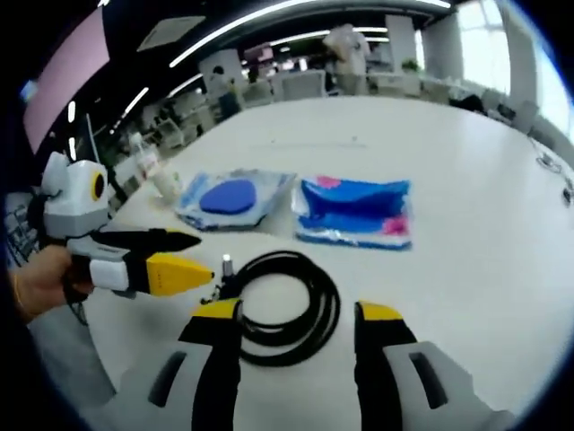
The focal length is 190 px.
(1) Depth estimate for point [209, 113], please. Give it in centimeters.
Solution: 333.4 centimeters.
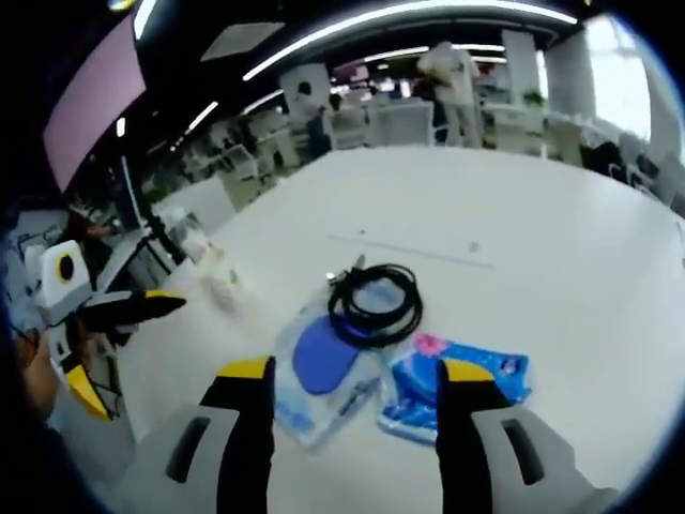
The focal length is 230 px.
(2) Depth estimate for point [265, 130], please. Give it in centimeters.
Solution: 427.3 centimeters.
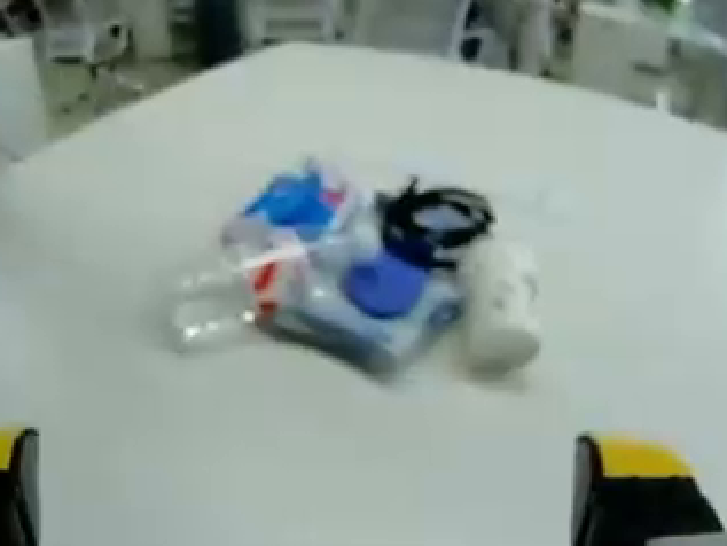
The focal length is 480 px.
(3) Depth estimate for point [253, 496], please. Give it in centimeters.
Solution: 26.3 centimeters.
